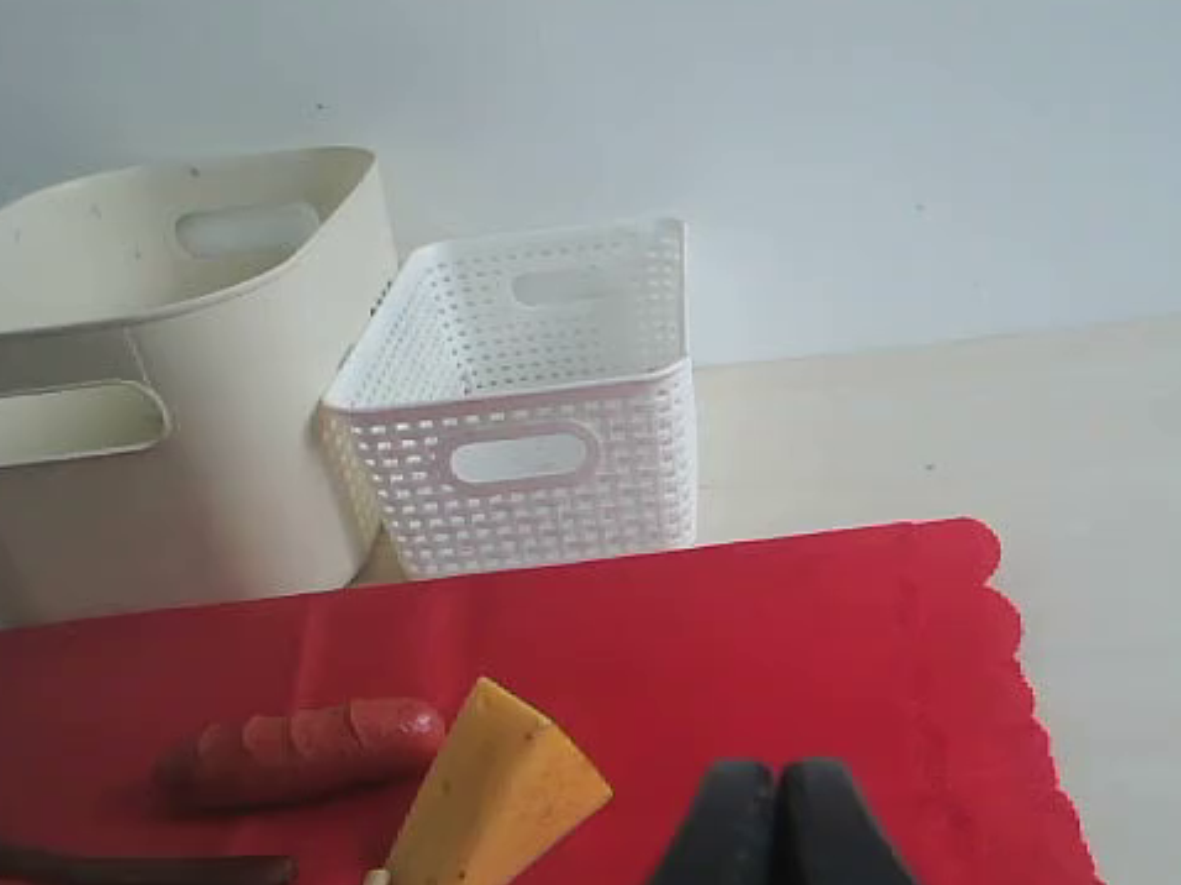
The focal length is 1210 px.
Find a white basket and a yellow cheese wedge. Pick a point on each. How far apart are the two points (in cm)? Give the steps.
White basket: pixel (512, 409), depth ≈ 47.1 cm
Yellow cheese wedge: pixel (507, 787), depth ≈ 36.0 cm
Offset across the image ≈ 12.3 cm
Depth offset = 47.1 - 36.0 = 11.1 cm
Total distance = sqrt(offset across the image^2 + depth offset^2) = sqrt(12.3^2 + 11.1^2) = 16.6 cm
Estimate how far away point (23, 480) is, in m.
0.459
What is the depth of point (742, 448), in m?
0.596
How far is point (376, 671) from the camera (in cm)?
45.5
